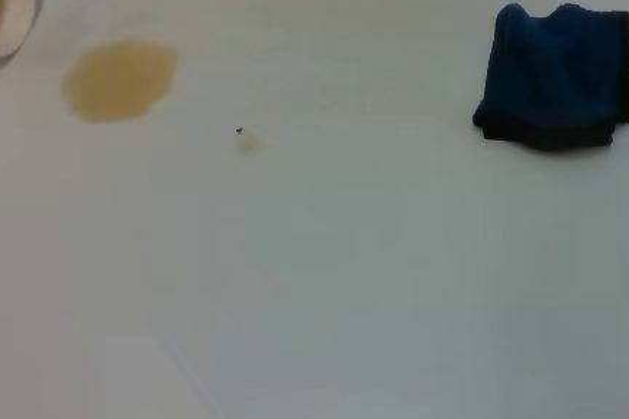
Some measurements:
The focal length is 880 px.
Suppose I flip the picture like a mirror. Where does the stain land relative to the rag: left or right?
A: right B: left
A
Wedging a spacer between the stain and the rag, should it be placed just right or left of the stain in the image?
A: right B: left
A
